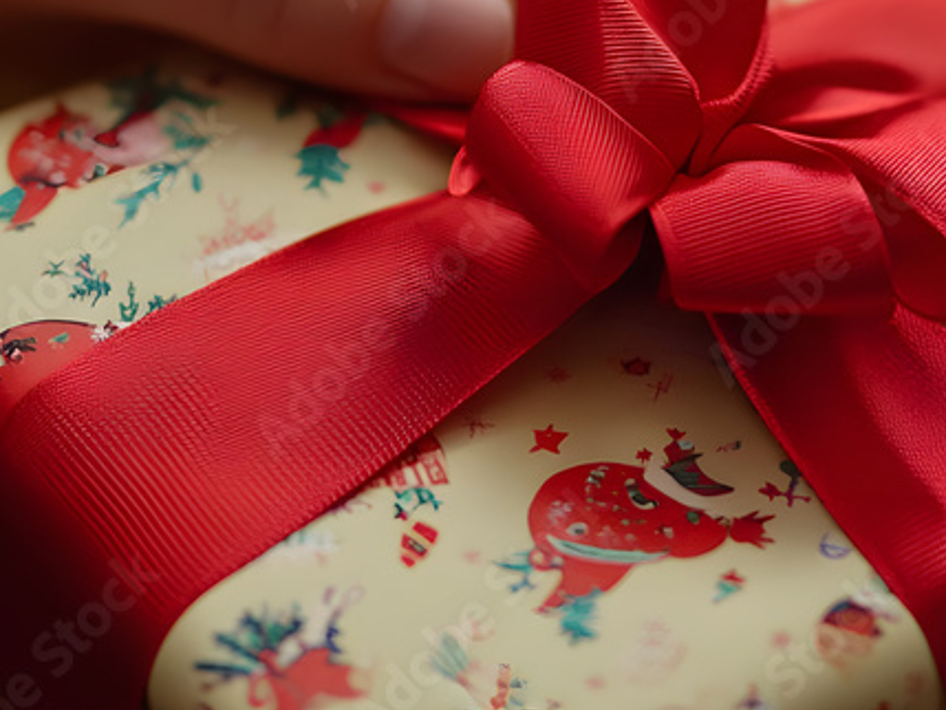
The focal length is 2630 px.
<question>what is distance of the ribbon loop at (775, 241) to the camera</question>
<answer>356 mm.</answer>
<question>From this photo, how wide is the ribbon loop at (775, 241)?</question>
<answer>21 mm.</answer>
